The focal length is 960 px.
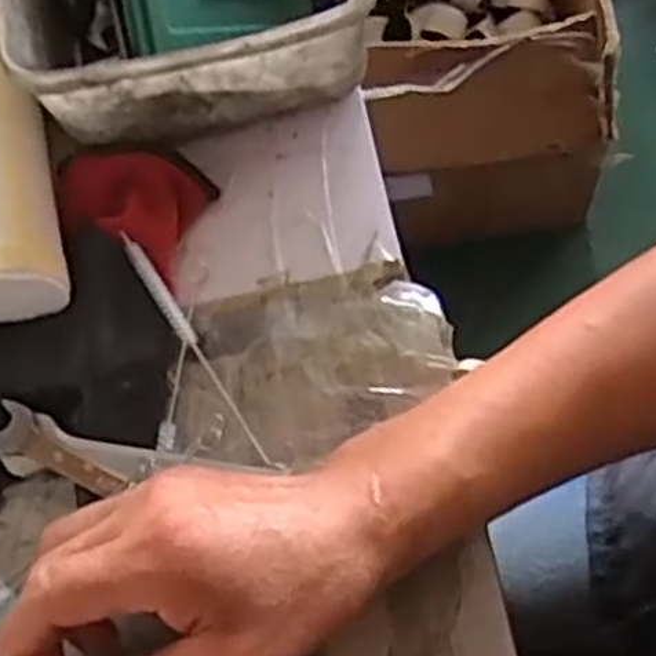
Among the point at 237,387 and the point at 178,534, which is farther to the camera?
the point at 237,387

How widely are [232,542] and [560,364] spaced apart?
0.498 feet

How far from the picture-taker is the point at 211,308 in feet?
1.49

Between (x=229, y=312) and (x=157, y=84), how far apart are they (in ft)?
0.36

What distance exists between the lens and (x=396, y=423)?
0.41 m

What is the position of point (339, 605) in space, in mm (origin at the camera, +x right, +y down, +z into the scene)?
(5, 99, 364)

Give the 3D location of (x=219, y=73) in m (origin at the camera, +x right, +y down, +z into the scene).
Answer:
(-0.048, -0.115, 0.428)

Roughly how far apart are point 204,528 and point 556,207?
35.23 inches

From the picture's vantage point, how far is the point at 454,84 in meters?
0.93

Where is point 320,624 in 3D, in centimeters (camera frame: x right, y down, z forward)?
(-0.2, 10.4, 36.1)

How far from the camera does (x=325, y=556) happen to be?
36.1cm

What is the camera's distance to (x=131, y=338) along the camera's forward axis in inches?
17.43

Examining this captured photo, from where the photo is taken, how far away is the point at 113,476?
0.43 meters

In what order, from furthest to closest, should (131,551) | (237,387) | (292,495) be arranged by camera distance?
(237,387) > (292,495) > (131,551)

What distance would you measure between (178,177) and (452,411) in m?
0.17

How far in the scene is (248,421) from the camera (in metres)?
0.45

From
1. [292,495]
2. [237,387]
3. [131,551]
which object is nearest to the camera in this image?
[131,551]

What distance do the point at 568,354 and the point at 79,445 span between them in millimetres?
218

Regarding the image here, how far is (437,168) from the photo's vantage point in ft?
3.42

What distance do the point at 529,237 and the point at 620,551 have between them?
702 millimetres

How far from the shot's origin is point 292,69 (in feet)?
1.44

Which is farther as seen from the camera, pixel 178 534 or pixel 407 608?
pixel 407 608

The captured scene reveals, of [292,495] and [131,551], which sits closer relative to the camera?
[131,551]
